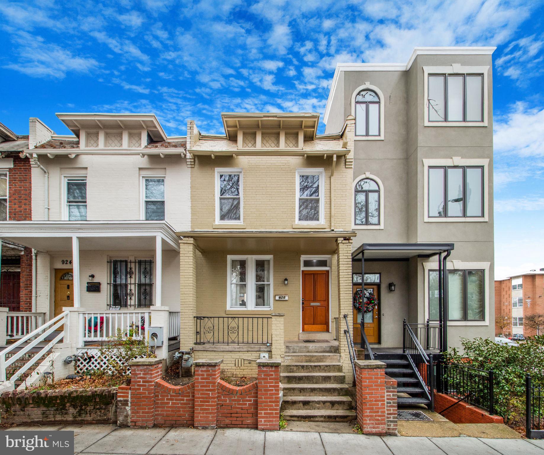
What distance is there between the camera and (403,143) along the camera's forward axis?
11750mm

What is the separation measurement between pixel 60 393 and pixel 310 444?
479cm

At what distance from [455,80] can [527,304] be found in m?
41.3

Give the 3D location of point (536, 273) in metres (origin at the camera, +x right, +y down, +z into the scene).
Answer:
(32.00, 5.53, 40.78)

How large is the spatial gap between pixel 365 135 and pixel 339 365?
7.61 meters

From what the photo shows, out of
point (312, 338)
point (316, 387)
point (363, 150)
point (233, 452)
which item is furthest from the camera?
point (363, 150)

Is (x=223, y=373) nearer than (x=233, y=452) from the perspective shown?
No

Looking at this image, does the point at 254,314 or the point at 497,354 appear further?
the point at 254,314

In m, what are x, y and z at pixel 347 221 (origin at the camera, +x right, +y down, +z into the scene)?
(2.30, -0.19, 10.27)

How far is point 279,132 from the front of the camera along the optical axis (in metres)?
10.7

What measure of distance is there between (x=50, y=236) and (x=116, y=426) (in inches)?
205

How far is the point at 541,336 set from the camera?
8.65m

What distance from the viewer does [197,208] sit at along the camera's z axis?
10.5 metres

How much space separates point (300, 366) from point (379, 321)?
14.0 ft

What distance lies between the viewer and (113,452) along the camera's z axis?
18.0 feet

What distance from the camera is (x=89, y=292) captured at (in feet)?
34.8

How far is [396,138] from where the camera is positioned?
1175 cm

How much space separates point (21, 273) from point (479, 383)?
42.6 feet

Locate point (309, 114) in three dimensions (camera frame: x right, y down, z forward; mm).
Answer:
(1096, -3332, 9945)

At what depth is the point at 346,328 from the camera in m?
8.59

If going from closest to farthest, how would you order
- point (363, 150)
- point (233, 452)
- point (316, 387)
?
point (233, 452)
point (316, 387)
point (363, 150)

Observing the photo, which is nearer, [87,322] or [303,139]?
[87,322]

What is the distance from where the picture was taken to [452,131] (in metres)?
11.2
